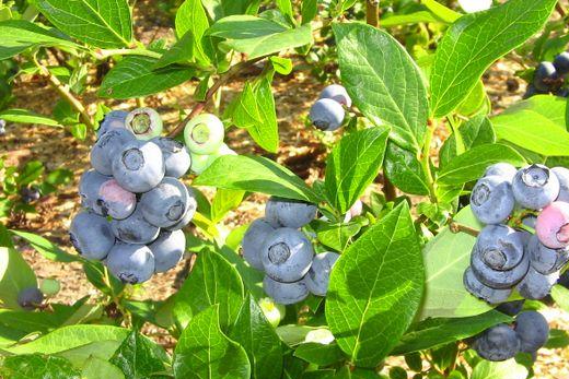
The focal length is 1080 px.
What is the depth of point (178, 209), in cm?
34.6
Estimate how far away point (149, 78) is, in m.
0.353
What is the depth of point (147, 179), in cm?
33.1
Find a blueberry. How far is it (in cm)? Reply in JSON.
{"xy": [498, 275], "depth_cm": 30.6}
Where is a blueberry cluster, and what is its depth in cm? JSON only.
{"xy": [134, 198], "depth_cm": 34.7}
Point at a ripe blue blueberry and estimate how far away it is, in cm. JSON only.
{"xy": [287, 255], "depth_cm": 34.0}
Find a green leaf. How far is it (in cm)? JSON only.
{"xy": [376, 289], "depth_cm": 30.2}
